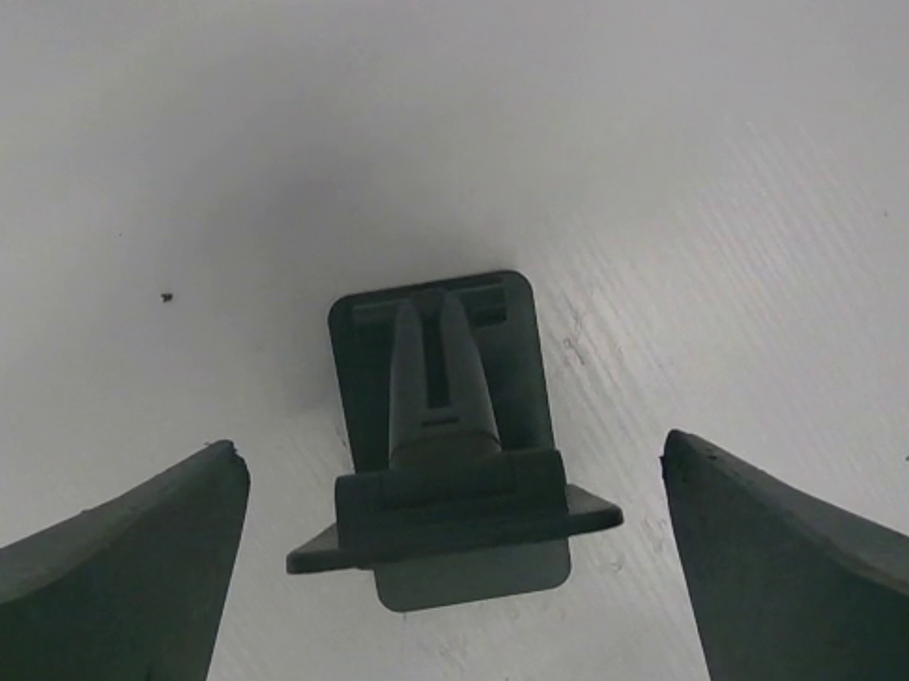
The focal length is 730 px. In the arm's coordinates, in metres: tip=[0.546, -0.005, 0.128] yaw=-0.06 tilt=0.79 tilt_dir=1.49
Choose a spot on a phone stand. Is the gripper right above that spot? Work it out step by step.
Phone stand: pixel (440, 354)
Spot straight below the gripper: (453, 438)
Offset right in the image ≈ -0.004 m
Offset up in the image ≈ 0.015 m
Image right, in the arm's axes = (cos(yaw), sin(yaw)) = (cos(-0.06), sin(-0.06)) = (0.998, -0.060)
Image up, in the arm's axes = (-sin(yaw), cos(yaw)) = (0.060, 0.998)
Move = offset right * image right + offset up * image up = -0.004 * (0.998, -0.060) + 0.015 * (0.060, 0.998) = (-0.003, 0.015) m
Goal = tip + move = (0.546, -0.005) + (-0.003, 0.015) = (0.543, 0.010) m
Length of the move = sqrt((-0.003)^2 + 0.015^2) = 0.015 m
Lined up (within 0.02 m)? 0.015 < 0.02, so yes
